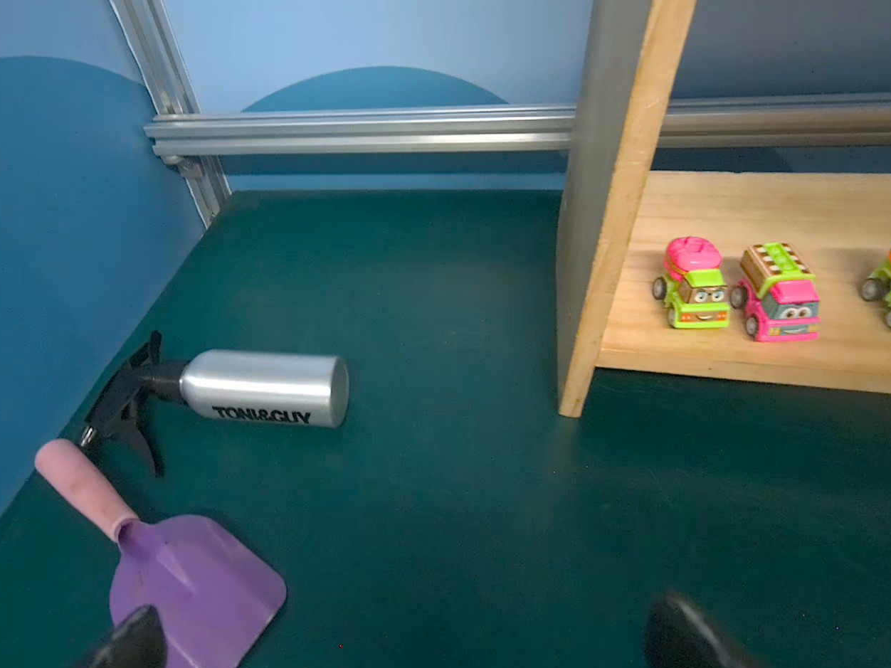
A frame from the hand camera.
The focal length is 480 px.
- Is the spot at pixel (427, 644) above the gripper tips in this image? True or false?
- False.
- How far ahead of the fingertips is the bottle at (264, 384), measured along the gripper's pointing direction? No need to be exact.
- 21 cm or so.
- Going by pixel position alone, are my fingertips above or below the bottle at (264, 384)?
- The fingertips appear below the bottle at (264, 384) in the shot.
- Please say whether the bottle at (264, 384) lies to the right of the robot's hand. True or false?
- False.
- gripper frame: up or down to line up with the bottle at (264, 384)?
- Go down.
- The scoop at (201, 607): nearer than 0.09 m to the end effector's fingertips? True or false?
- False.
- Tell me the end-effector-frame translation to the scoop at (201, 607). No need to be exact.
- It's 10 cm left, 14 cm down and 11 cm forward.
